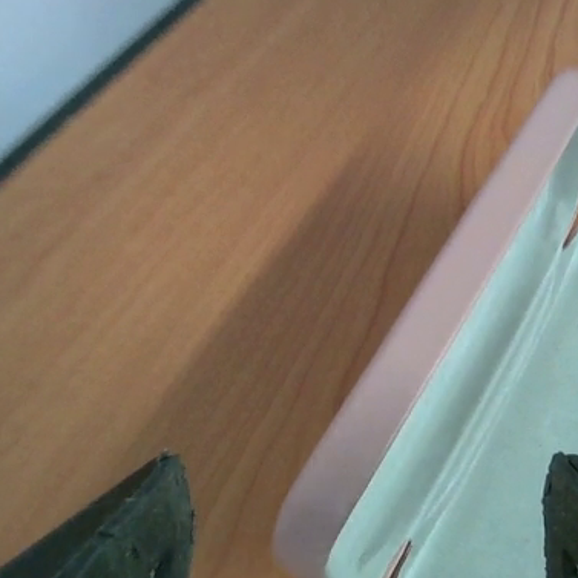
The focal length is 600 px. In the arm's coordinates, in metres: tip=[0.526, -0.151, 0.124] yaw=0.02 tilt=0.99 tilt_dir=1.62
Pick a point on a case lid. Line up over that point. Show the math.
Case lid: at (333, 480)
Where the gripper would land: (382, 563)
Gap right in the image ≈ -0.009 m
Gap up in the image ≈ 0.009 m
Image right, in the arm's axes = (cos(yaw), sin(yaw)) = (cos(0.02), sin(0.02)) = (1.000, 0.020)
Image up, in the arm's axes = (-sin(yaw), cos(yaw)) = (-0.020, 1.000)
Move = gap right × image right + gap up × image up = -0.009 × (1.000, 0.020) + 0.009 × (-0.020, 1.000) = (-0.009, 0.009) m
Target = tip + move = (0.526, -0.151) + (-0.009, 0.009) = (0.517, -0.142) m
Length of the move = √((-0.009)² + 0.009²) = 0.013 m
Lined up to begin with (within 0.02 m)? 0.013 < 0.02, so yes
